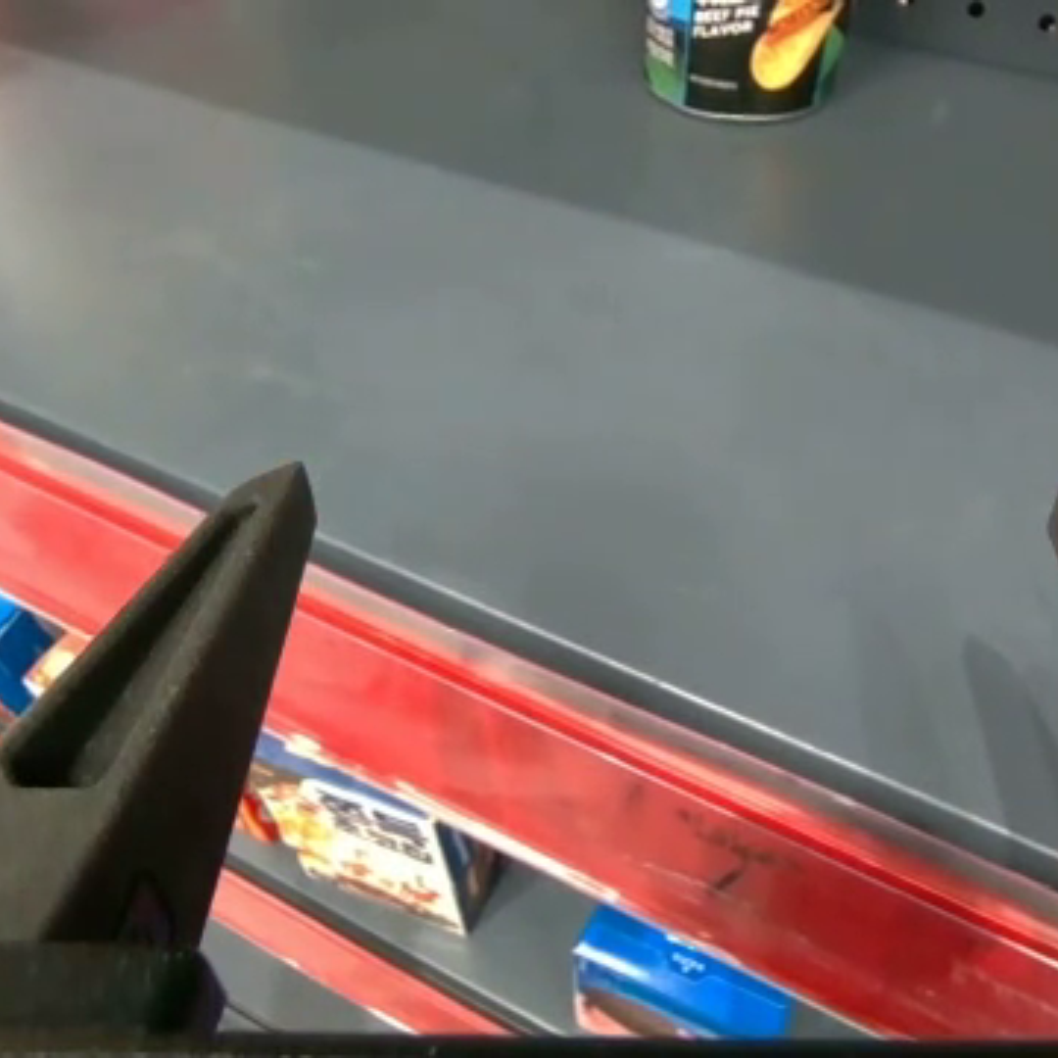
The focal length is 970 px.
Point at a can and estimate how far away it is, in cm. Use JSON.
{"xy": [739, 54], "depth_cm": 30.7}
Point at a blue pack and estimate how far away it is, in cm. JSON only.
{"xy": [656, 988], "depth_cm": 42.0}
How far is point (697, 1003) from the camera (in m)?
0.414
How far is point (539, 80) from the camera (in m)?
0.336
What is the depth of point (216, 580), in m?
0.098
